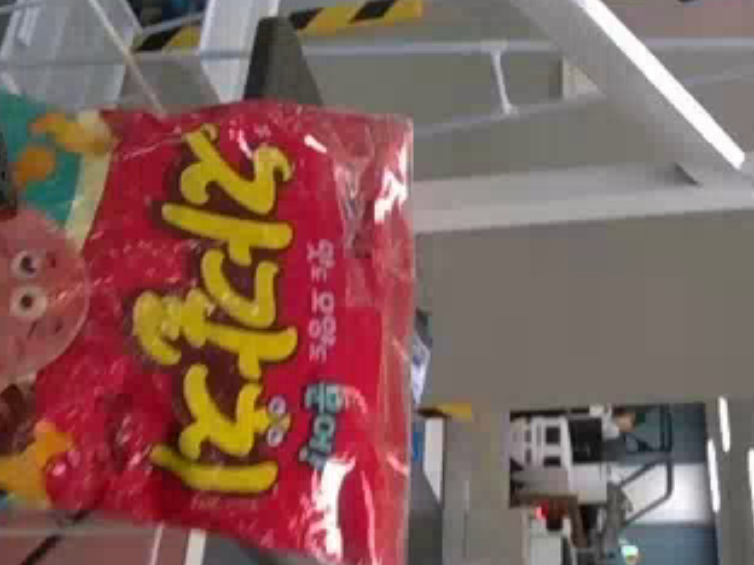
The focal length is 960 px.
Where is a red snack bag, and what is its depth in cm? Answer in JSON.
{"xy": [167, 341], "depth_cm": 30.1}
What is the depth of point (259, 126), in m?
0.341
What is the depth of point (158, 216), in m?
0.310
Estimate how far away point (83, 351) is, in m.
0.292
